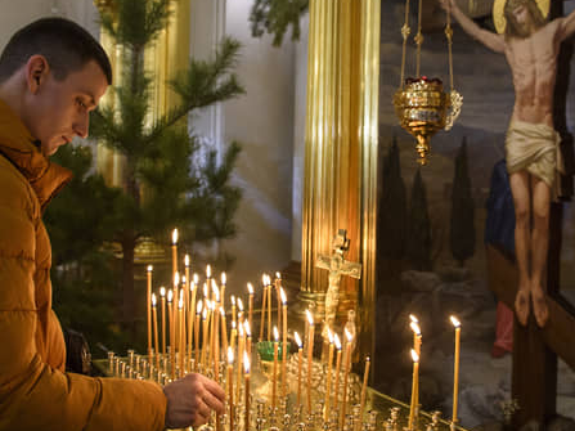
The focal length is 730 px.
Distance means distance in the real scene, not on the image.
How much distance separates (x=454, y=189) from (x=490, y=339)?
0.66m

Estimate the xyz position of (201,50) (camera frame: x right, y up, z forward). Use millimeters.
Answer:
(-660, 1264, 5588)

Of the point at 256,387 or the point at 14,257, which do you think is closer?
the point at 14,257

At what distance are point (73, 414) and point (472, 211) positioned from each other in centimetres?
220

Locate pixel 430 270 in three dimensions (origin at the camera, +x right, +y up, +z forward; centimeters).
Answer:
(67, -26, 346)

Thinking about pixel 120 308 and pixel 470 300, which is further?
pixel 120 308

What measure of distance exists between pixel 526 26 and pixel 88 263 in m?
2.53

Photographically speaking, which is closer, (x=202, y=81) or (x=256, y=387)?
(x=256, y=387)

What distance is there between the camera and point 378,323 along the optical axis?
3.83m

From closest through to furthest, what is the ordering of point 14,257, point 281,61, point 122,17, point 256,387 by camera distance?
point 14,257 < point 256,387 < point 122,17 < point 281,61

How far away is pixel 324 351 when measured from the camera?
3.37m

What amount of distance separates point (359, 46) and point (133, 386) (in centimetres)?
296

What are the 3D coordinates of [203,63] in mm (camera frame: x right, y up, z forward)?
(-472, 860, 4129)

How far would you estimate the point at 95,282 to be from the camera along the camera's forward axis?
4.02 m

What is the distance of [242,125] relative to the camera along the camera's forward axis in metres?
5.24

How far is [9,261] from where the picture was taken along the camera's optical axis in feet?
4.21

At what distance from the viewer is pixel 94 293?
3957mm

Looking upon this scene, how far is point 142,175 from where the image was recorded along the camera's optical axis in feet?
13.0

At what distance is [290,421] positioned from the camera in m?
2.05

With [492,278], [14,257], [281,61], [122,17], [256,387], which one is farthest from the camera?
[281,61]

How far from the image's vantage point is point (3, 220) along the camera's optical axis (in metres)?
1.28

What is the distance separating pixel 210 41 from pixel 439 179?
8.73 feet

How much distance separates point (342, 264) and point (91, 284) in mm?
1413
